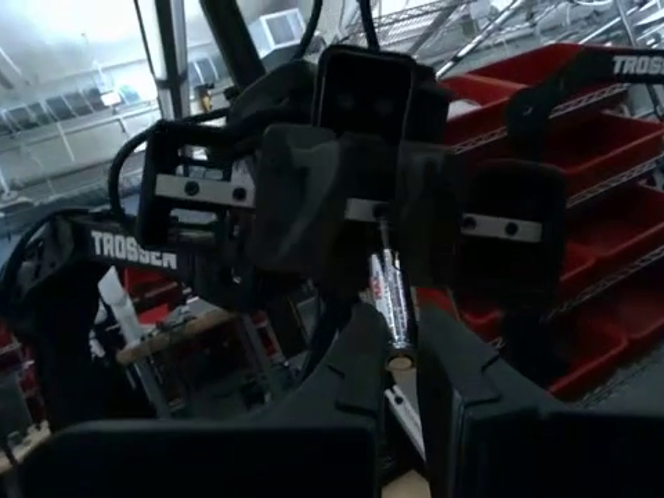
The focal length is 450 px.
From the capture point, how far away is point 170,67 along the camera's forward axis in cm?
274.2

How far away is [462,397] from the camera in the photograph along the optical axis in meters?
0.068

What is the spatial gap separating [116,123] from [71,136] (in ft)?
1.383

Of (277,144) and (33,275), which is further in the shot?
(33,275)

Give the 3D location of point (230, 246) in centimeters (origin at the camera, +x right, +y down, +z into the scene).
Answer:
(-4.8, -0.1, 21.5)

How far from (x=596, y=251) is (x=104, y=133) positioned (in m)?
4.390

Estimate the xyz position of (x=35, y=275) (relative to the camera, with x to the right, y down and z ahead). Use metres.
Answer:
(-0.266, 0.024, 0.408)

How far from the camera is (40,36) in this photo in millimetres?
3626

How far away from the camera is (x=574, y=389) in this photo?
1.596 metres

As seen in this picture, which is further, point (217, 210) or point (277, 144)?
point (217, 210)

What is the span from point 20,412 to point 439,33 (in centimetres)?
467.3

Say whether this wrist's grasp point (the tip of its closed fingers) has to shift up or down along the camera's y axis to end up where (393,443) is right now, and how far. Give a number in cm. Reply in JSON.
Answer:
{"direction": "down", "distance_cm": 23.2}

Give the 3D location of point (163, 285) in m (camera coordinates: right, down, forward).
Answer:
(-1.324, 0.290, 3.576)

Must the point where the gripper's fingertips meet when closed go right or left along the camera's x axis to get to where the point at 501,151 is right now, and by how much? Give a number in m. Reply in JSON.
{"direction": "right", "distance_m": 0.578}

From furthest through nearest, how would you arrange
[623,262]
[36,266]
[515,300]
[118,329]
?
[118,329] > [623,262] > [36,266] > [515,300]

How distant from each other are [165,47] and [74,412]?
102.76 inches

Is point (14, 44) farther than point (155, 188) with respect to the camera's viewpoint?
Yes

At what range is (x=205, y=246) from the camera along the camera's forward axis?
211mm

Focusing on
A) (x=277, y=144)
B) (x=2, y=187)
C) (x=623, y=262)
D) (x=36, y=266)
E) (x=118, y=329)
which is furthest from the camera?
(x=2, y=187)

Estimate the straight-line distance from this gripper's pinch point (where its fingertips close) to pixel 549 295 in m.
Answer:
0.123

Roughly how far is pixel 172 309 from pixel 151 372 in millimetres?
545

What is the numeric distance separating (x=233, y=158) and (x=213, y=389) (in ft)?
11.467

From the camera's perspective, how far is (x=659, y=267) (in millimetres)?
1884

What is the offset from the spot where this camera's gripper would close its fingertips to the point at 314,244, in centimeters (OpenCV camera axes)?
(-2.0, -2.2, 4.8)

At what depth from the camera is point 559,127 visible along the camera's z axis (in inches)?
69.03

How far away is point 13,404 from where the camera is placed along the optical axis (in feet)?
9.073

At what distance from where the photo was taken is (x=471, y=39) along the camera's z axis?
4.592 m
